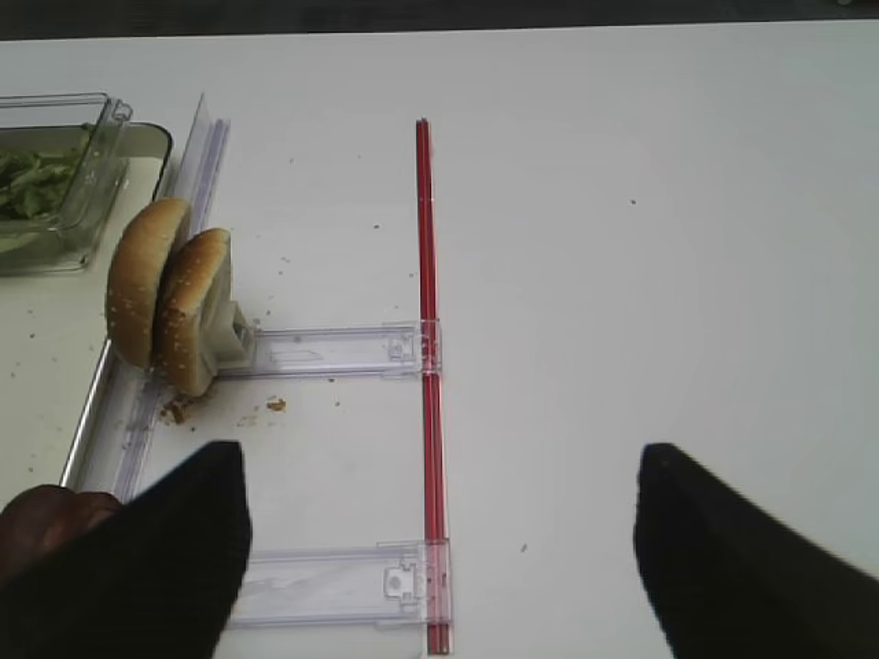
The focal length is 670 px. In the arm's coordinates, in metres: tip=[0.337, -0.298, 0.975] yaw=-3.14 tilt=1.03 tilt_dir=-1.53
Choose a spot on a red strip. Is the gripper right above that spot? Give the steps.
Red strip: pixel (429, 371)
Going straight down, the gripper lands: below the picture
Error right in the picture ≈ -0.019 m
Error up in the picture ≈ 0.170 m
Picture right, in the arm's axes = (cos(yaw), sin(yaw)) = (cos(-3.14), sin(-3.14)) = (-1.000, -0.002)
Picture up, in the arm's axes = (-sin(yaw), cos(yaw)) = (0.002, -1.000)
Move = error right × picture right + error up × picture up = -0.019 × (-1.000, -0.002) + 0.170 × (0.002, -1.000) = (0.019, -0.170) m
Target = tip + move = (0.337, -0.298) + (0.019, -0.170) = (0.356, -0.468) m
Distance to move = √(0.019² + (-0.170)²) = 0.171 m
Lined up (within 0.02 m)? 0.171 ≥ 0.02, so no
